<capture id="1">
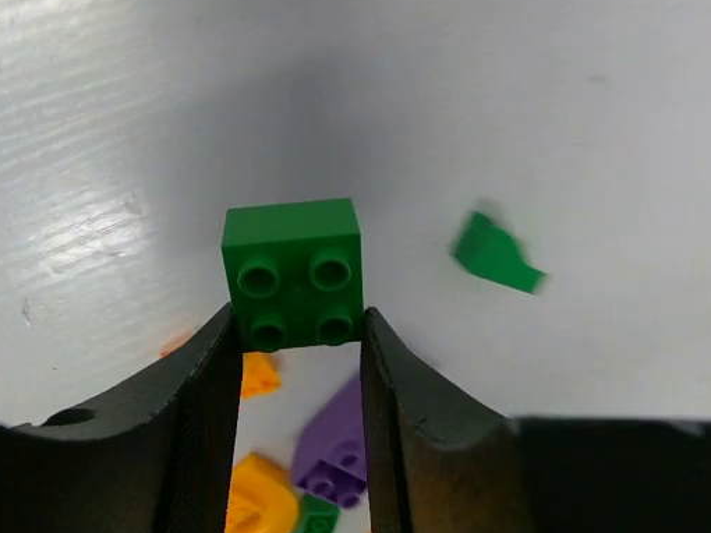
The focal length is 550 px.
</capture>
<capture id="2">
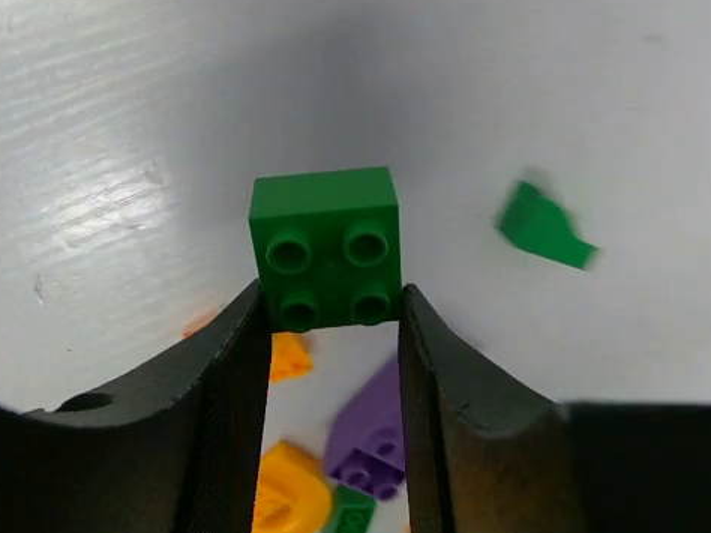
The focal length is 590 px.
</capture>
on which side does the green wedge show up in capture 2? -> right
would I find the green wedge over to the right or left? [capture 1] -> right
